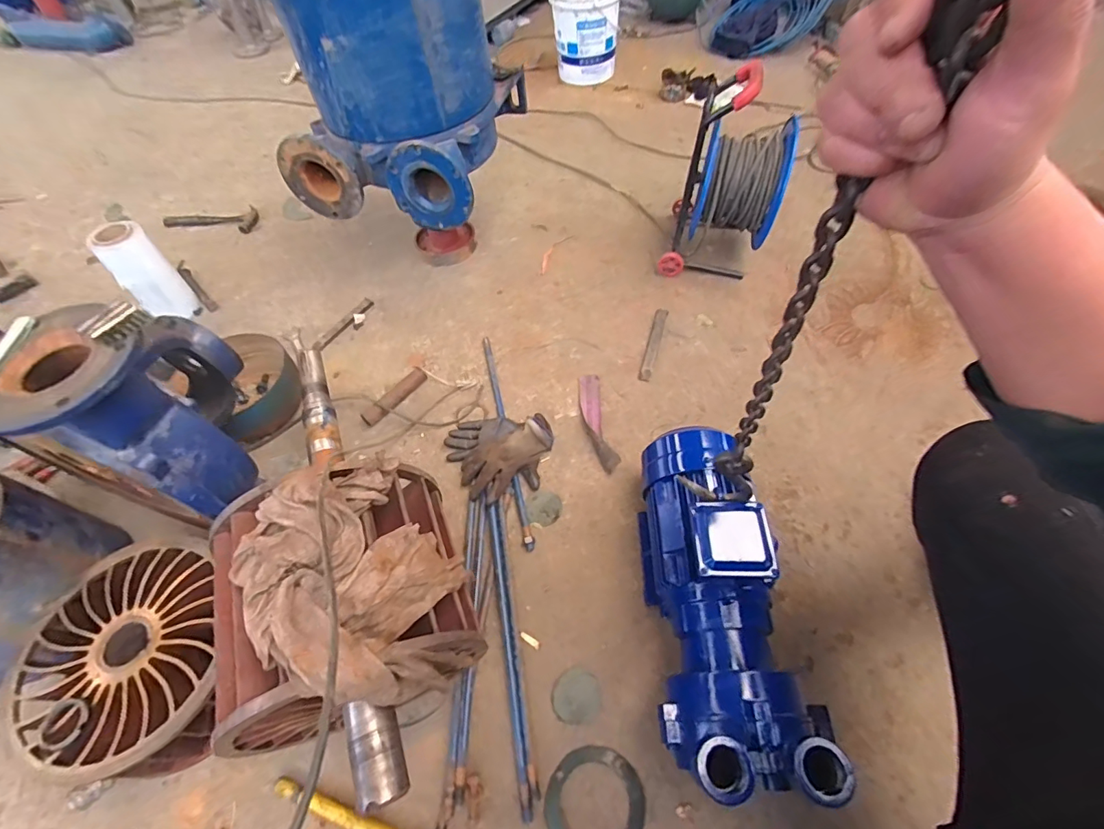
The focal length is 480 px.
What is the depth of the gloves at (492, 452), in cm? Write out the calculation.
Edges: (444, 443), (553, 443)
Actual size ≈ 23.1 cm
Apparent size = 553 - 444 = 109 px
Distance from the camera = focal length × actual size / apparent size = 480 × 23.1 / 109 = 101.7 cm
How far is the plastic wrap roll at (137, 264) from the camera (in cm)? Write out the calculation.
Edges: (106, 223), (187, 319)
Actual size ≈ 33.1 cm
Apparent size = √((187 - 106)² + (319 - 223)²) = 126 px
Distance from the camera = focal length × actual size / apparent size = 480 × 33.1 / 126 = 126.1 cm
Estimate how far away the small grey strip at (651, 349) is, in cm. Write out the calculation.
Edges: (663, 309), (643, 381)
Actual size ≈ 18.6 cm
Apparent size = √((663 - 643)² + (381 - 309)²) = 75 px
Distance from the camera = focal length × actual size / apparent size = 480 × 18.6 / 75 = 119.0 cm
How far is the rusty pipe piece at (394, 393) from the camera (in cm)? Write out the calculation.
Edges: (364, 423), (424, 371)
Actual size ≈ 18.9 cm
Apparent size = √((424 - 364)² + (423 - 371)²) = 79 px
Distance from the camera = focal length × actual size / apparent size = 480 × 18.9 / 79 = 114.8 cm
